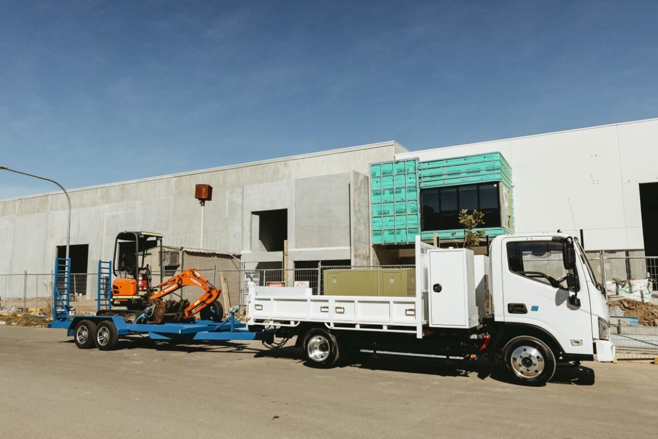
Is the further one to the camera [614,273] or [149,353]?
[614,273]

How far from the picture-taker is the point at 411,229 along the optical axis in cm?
2755

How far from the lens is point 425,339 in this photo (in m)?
9.59

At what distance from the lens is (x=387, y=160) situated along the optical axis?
31.5 meters

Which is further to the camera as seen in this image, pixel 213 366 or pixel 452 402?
pixel 213 366

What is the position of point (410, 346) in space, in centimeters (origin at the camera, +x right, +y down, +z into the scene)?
(162, 252, 969)

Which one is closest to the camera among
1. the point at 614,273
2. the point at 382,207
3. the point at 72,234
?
the point at 614,273

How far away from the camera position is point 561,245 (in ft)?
28.6

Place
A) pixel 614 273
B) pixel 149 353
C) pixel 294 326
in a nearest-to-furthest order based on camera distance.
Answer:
pixel 294 326 < pixel 149 353 < pixel 614 273

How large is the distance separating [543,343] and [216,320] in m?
9.04

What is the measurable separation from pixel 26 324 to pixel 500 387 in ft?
71.9

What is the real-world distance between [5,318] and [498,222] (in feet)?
83.5

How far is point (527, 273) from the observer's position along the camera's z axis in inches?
352

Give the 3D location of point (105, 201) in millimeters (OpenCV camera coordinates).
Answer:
(-19496, -1536, 42469)

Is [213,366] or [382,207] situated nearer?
[213,366]

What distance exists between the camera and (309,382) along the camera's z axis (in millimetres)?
8914

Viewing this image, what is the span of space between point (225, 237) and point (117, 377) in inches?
1048

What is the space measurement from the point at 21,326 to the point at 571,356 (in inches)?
890

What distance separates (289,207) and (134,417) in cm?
2538

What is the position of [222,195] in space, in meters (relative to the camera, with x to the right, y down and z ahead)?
(-8.02, -1.83, 36.47)

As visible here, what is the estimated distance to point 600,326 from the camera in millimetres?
8383

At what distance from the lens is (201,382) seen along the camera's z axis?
8891 millimetres

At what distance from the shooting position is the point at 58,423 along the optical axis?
20.4 feet
